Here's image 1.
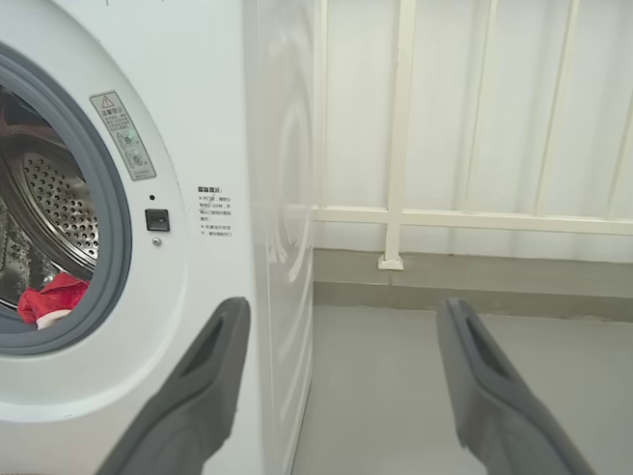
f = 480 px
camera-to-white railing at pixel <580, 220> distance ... 118.8 cm
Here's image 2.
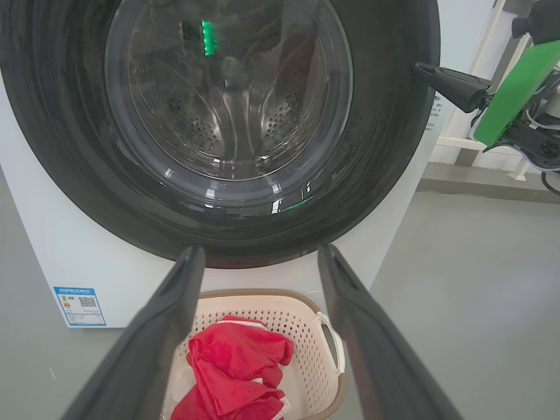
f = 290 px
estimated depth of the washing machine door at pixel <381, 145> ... 36.5 cm
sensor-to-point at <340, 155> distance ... 38.6 cm
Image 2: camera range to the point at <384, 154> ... 36.9 cm
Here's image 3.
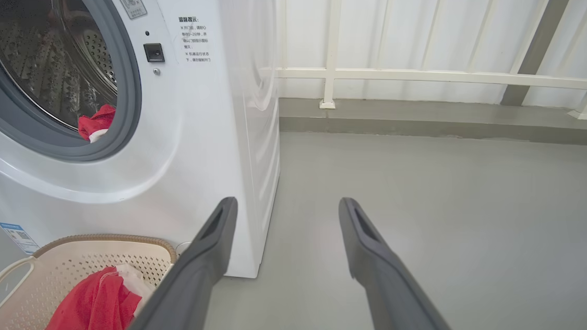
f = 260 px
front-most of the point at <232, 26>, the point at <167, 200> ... the point at <232, 26>
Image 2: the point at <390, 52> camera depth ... 30.7 cm
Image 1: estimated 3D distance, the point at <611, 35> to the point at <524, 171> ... 37.8 cm
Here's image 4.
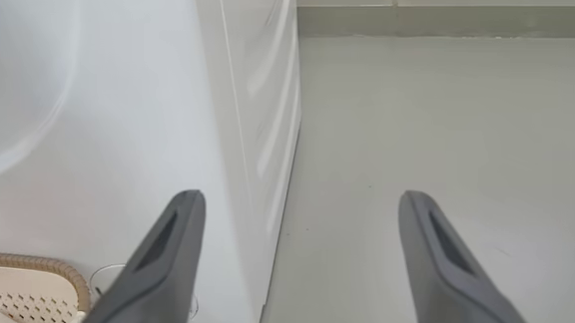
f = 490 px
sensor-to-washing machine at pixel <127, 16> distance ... 28.3 cm
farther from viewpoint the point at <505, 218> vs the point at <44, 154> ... the point at <505, 218>
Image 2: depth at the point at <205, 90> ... 37.2 cm
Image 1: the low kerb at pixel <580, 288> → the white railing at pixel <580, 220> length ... 18.1 cm
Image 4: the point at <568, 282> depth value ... 54.2 cm
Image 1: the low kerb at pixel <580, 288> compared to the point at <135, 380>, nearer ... the point at <135, 380>
